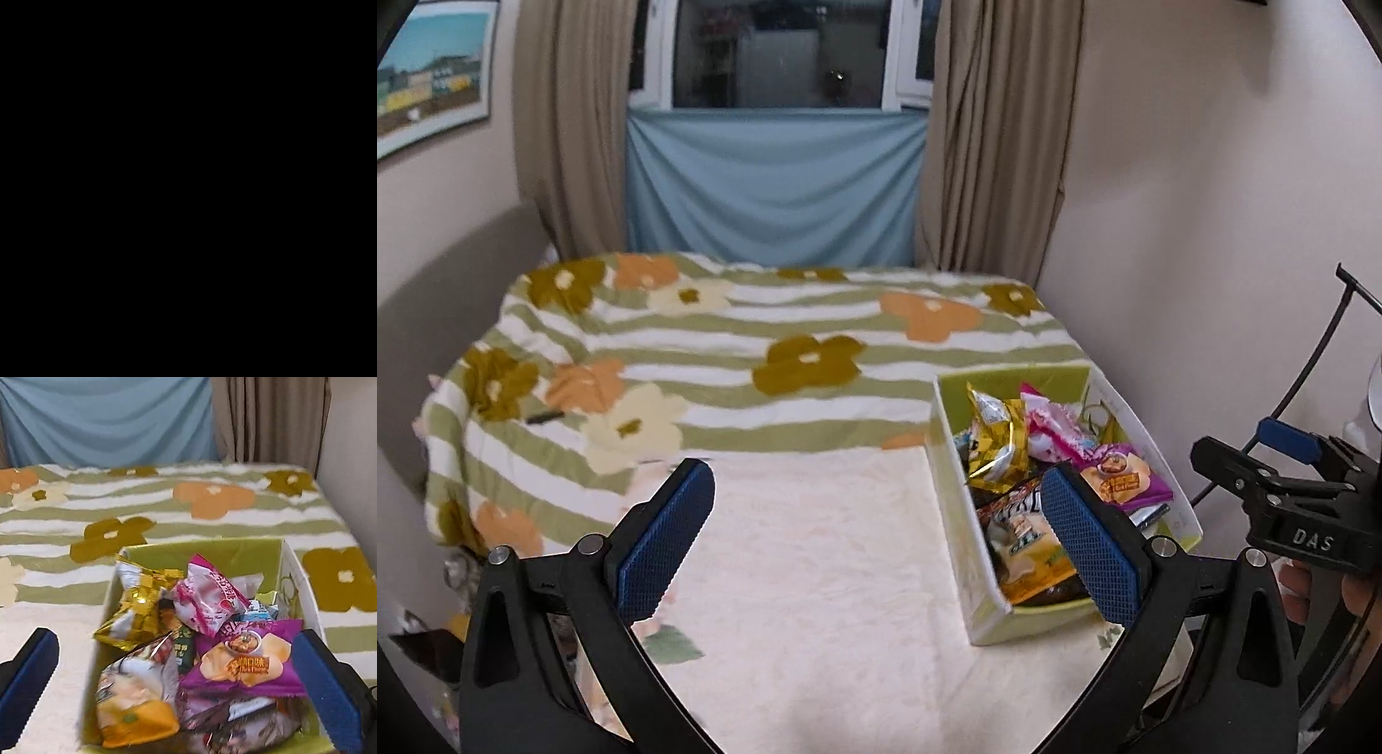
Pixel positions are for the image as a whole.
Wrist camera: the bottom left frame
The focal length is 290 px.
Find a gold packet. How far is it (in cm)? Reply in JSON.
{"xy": [136, 612], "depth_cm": 30.5}
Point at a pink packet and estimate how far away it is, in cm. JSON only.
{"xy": [210, 602], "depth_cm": 32.4}
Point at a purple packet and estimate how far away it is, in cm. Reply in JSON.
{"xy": [247, 661], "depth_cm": 26.2}
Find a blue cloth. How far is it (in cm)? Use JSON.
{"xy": [105, 414], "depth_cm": 142.5}
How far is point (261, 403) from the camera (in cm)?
122.4
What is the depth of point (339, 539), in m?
0.826
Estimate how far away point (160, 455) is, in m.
1.573
